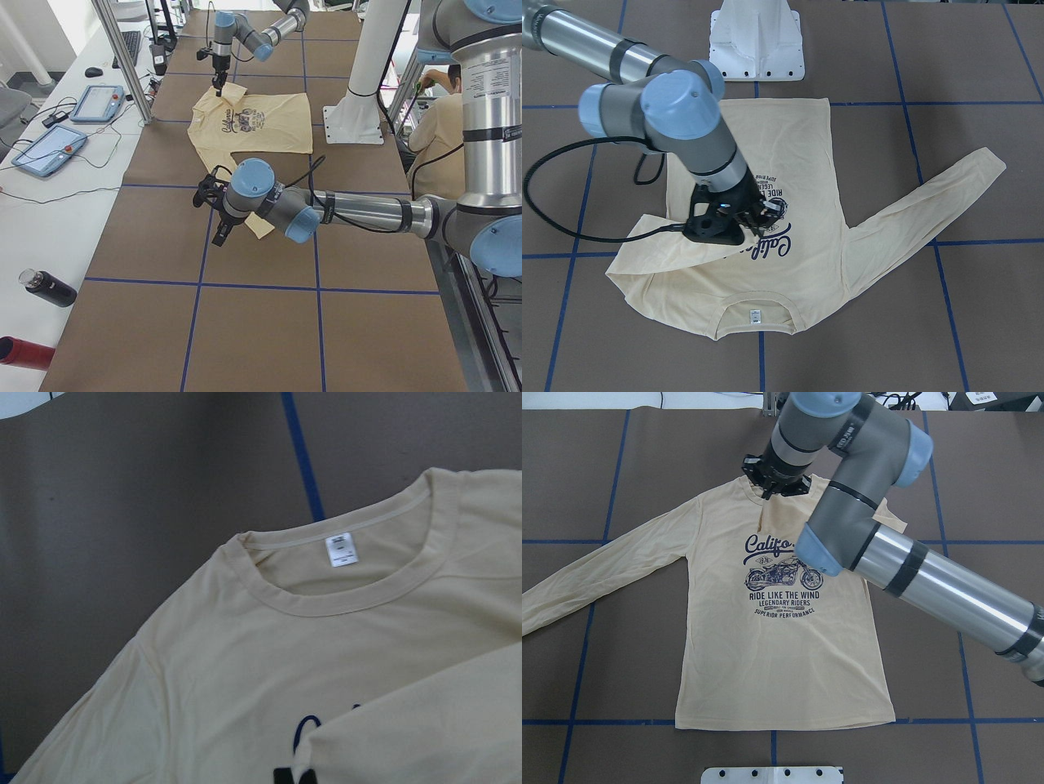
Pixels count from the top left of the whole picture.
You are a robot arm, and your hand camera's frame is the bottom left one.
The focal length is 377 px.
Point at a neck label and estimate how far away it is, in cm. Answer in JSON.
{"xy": [340, 549], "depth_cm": 31.2}
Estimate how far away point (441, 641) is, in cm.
28.3
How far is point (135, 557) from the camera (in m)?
0.378
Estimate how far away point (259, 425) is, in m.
0.348
